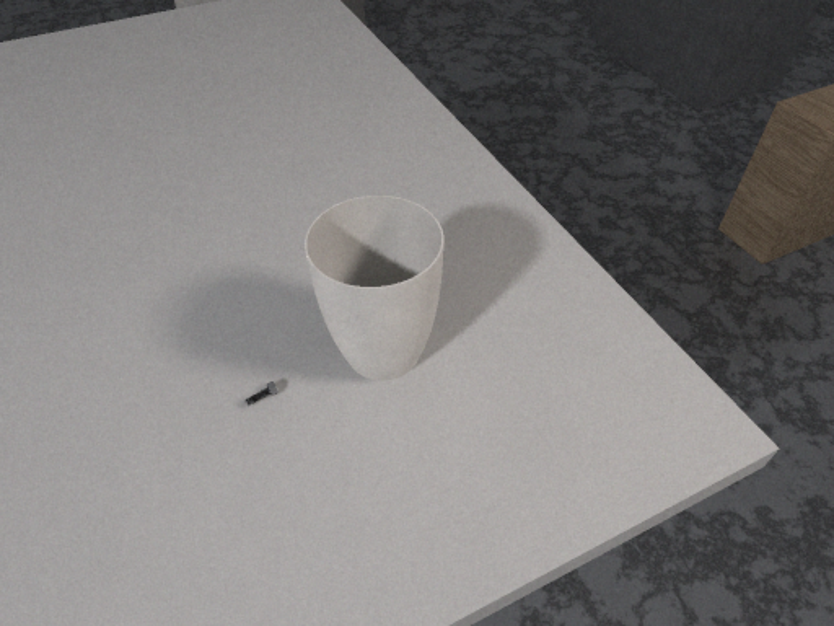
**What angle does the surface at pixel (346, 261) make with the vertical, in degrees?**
6

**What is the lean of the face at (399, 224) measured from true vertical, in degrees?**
2

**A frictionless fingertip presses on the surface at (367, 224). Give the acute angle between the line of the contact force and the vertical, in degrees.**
88

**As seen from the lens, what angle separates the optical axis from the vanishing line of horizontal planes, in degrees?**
48

